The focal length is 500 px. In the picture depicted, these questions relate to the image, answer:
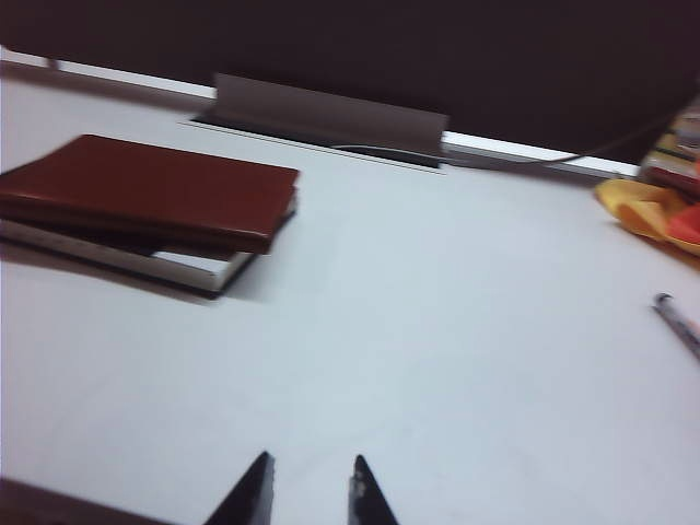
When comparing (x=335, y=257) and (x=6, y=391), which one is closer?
(x=6, y=391)

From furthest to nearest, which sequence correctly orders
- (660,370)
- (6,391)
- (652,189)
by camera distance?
(652,189) → (660,370) → (6,391)

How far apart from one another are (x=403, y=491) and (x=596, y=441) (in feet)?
0.43

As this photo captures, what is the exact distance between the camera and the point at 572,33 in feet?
2.24

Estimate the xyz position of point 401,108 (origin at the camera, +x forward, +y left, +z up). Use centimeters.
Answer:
(75.6, -6.9, 23.1)

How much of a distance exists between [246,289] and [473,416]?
0.632ft

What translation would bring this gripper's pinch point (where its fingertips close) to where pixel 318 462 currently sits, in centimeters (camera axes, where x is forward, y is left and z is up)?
(16.9, 1.1, -6.9)

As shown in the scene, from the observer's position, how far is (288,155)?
0.67 meters

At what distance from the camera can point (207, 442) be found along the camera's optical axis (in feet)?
0.87

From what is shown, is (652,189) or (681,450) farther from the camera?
(652,189)

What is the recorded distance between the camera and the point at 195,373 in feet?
1.01

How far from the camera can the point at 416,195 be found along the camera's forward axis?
60.7 cm

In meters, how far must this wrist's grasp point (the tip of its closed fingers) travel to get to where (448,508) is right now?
0.19

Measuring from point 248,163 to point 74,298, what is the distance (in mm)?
206

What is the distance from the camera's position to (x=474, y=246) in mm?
507

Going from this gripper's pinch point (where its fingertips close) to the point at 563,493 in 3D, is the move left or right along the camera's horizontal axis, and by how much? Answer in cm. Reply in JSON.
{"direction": "right", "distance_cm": 12.0}

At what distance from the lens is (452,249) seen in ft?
1.62

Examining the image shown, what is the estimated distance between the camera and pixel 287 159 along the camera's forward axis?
2.139 ft

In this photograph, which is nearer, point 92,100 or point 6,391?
point 6,391

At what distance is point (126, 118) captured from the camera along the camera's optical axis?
69.9 cm

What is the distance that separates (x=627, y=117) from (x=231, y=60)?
606 millimetres

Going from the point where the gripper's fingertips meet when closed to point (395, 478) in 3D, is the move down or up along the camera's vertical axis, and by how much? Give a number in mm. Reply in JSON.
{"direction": "down", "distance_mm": 77}

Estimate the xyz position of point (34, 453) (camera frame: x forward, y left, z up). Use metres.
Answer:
(0.247, 0.160, -0.095)

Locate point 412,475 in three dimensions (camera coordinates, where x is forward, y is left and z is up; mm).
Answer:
(265, -30, -114)

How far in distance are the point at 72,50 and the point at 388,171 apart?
0.59 metres

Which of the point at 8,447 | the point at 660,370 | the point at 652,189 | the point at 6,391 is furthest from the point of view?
the point at 652,189

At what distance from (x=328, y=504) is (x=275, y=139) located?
561 mm
